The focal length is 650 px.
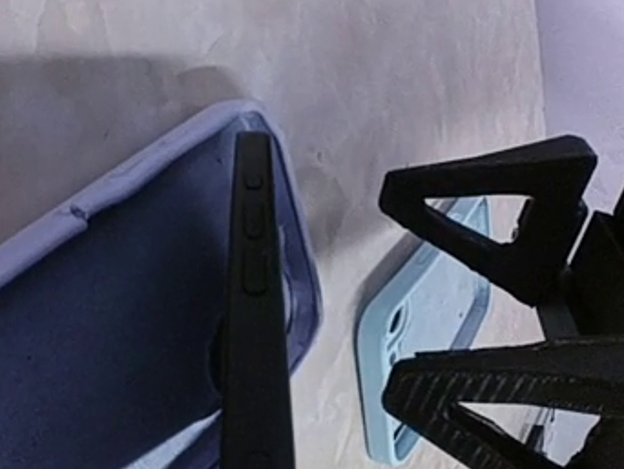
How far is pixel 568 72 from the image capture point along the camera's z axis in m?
0.583

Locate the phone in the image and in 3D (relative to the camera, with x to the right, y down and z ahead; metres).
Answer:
(254, 356), at (-0.008, 0.016, 0.084)

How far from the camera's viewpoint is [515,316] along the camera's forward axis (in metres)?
0.485

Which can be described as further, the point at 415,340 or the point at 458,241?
the point at 415,340

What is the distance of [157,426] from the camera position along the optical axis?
13.3cm

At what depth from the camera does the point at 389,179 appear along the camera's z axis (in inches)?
9.00

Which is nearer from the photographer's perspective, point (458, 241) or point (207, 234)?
point (207, 234)

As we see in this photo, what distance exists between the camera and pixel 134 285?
0.417 feet

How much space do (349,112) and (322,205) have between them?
3.8 centimetres

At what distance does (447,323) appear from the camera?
32.0 centimetres

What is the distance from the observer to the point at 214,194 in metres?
0.148

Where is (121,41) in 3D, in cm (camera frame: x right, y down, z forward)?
(-4.1, -4.2, 13.2)

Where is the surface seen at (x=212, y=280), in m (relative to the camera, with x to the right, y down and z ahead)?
(-0.023, 0.010, 0.147)

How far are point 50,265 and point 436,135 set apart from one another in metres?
0.229

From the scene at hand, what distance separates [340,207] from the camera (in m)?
0.220

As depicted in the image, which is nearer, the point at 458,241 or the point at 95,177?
the point at 95,177

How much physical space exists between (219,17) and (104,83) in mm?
46

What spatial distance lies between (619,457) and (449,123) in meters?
0.216
